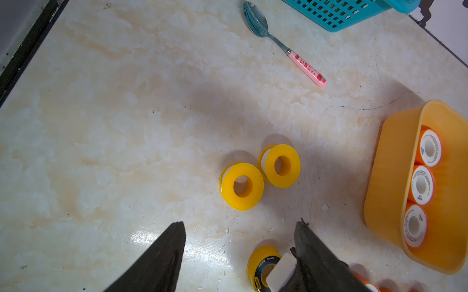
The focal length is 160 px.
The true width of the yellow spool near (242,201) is six centimetres.
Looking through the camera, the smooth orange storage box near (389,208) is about twenty-five centimetres away.
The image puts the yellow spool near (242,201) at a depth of twenty-one centimetres.
